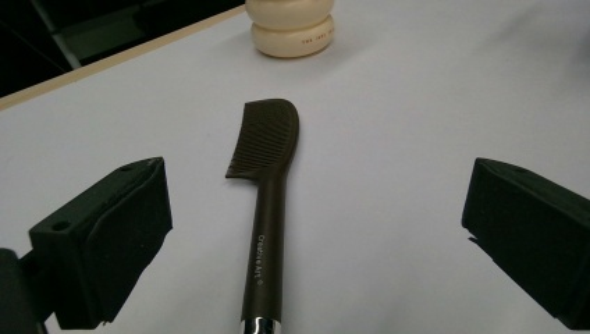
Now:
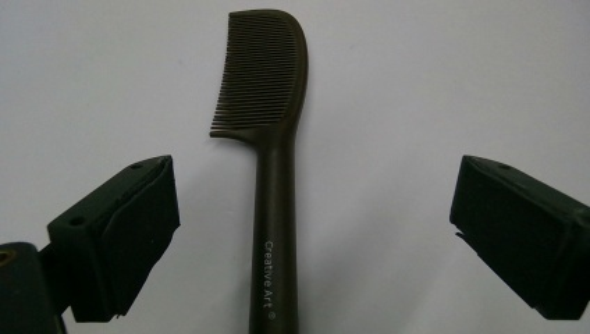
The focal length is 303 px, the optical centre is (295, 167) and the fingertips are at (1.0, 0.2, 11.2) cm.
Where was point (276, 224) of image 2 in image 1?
[268, 225]
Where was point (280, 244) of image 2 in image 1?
[270, 237]
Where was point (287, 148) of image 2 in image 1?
[280, 179]
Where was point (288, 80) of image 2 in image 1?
[283, 138]
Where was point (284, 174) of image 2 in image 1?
[276, 195]
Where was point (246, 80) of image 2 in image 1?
[253, 140]
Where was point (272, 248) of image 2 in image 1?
[263, 239]
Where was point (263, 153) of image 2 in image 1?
[262, 184]
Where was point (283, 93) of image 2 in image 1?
[279, 146]
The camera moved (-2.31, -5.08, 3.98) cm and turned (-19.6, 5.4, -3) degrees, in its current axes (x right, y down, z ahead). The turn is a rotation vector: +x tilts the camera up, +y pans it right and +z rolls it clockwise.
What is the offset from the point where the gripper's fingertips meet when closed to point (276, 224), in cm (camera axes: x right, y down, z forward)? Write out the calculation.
In image 1: (268, 225)
Lens distortion: small
With the camera's turn undone = (268, 225) rotated by (19.6, -5.4, 3) degrees = (239, 118)
Parallax in y = 118 - 224 = -106 px
Pixels from centre = 118 - 167 = -49 px
Depth = (focal length · move down - pixels from centre · move ahead) / parallax = (303 · (-5.08) - (-49) · 3.98) / (-106) = (-1539.24 - (-195.02)) / (-106) = -1344.22 / (-106) = 12.7 cm
Right of the camera = (x - centre x) · depth / focal length = (276 - 295) · 12.7 / 303 = -0.8 cm
Down from the camera = (y - centre y) · depth / focal length = (224 - 167) · 12.7 / 303 = 2.4 cm
From the fingertips = (right, down, depth) - fingertips = (-0.8, 2.4, 12.7) - (1.0, 0.2, 11.2) = (-1.8, 2.2, 1.5) cm
Between the fingers? no
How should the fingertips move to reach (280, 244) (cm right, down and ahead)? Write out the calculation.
In image 1: (270, 237)
Lens distortion: small
With the camera's turn undone = (270, 237) rotated by (19.6, -5.4, 3) degrees = (241, 130)
Parallax in y = 130 - 244 = -114 px
Pixels from centre = 130 - 167 = -37 px
Depth = (focal length · move down - pixels from centre · move ahead) / parallax = (303 · (-5.08) - (-37) · 3.98) / (-114) = (-1539.24 - (-147.26)) / (-114) = -1391.98 / (-114) = 12.2 cm
Right of the camera = (x - centre x) · depth / focal length = (280 - 295) · 12.2 / 303 = -0.6 cm
Down from the camera = (y - centre y) · depth / focal length = (244 - 167) · 12.2 / 303 = 3.1 cm
From the fingertips = (right, down, depth) - fingertips = (-0.6, 3.1, 12.2) - (1.0, 0.2, 11.2) = (-1.6, 2.9, 1.0) cm
Between the fingers? no
